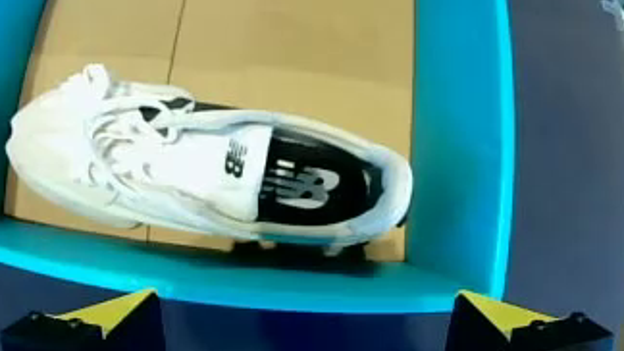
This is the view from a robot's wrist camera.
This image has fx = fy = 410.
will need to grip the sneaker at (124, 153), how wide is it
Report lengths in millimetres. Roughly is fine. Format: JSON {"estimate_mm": 69}
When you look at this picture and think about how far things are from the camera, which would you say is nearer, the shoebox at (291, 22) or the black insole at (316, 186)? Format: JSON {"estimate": "black insole"}
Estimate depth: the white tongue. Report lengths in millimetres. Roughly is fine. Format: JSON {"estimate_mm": 218}
